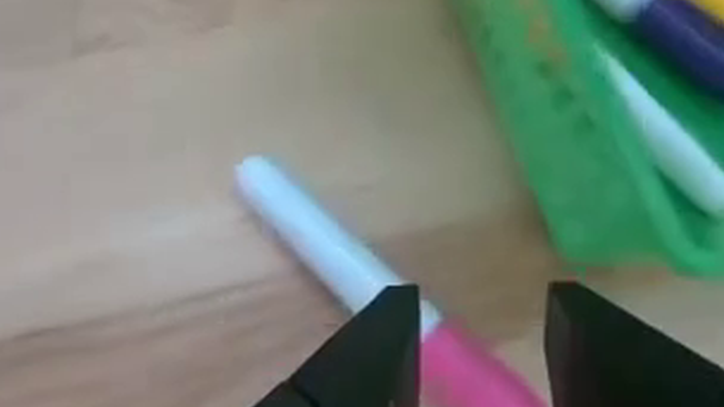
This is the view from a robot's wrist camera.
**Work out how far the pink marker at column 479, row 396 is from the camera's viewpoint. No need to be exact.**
6 inches

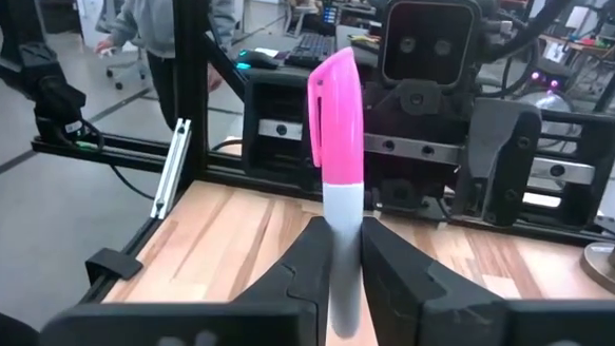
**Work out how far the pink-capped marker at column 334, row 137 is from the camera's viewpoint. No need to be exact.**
4 inches

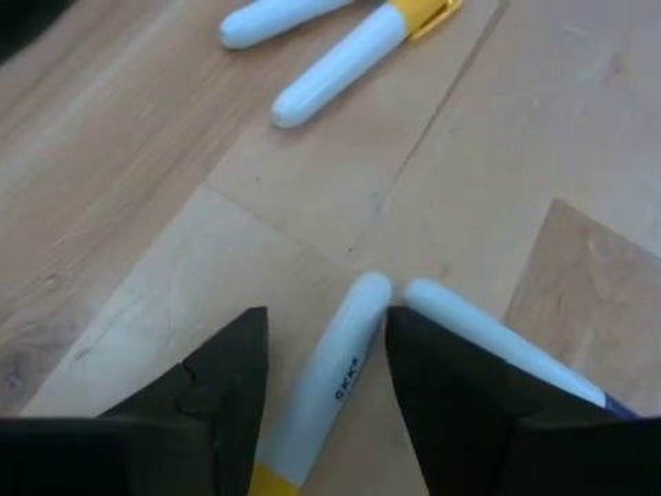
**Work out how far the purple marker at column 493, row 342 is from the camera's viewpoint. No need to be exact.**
3 inches

